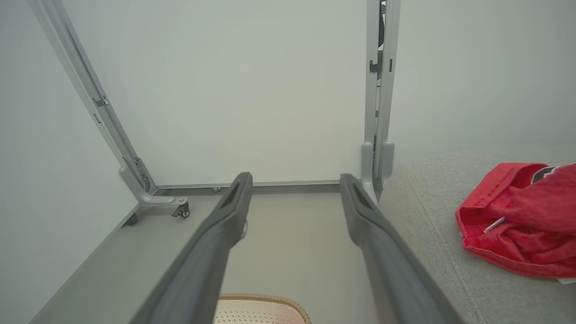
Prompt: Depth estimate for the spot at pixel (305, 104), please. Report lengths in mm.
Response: approximately 740mm

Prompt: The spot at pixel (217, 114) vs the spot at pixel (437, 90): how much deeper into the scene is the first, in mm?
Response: approximately 152mm

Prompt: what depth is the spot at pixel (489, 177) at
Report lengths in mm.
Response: approximately 299mm

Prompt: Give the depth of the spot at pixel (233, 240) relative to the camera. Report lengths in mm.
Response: approximately 86mm

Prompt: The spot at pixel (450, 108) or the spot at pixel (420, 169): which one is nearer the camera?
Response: the spot at pixel (420, 169)

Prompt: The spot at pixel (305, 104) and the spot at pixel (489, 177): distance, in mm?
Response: approximately 536mm

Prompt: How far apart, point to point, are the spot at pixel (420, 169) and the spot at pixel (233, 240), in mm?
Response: approximately 449mm

